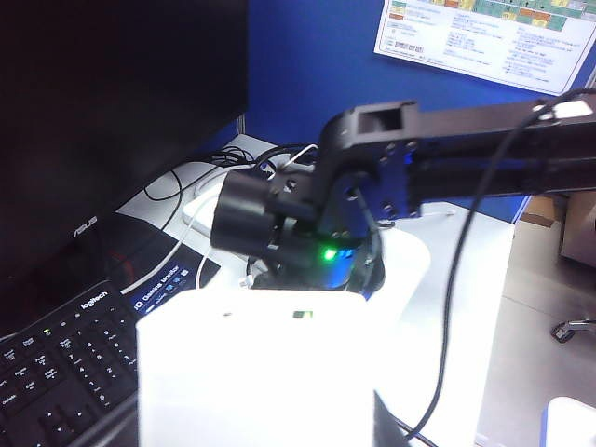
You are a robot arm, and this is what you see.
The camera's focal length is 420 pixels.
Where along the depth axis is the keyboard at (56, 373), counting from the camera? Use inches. ~17.1 inches
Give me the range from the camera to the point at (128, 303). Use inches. ~19.8 inches
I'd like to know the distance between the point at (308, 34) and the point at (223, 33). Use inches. ~10.5 inches
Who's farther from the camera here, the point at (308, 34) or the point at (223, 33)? The point at (308, 34)
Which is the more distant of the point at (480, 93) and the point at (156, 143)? The point at (480, 93)
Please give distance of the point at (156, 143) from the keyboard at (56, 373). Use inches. ~10.2 inches
